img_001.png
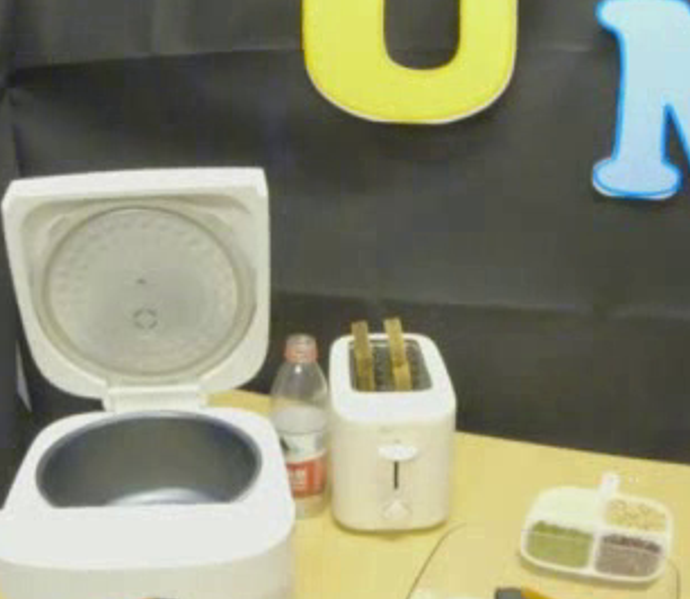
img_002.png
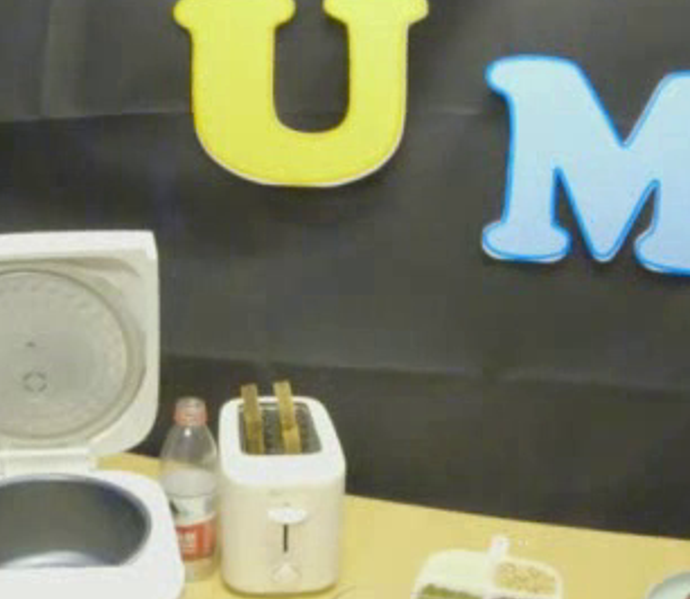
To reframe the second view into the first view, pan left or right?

Left

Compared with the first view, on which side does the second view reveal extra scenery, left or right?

Right

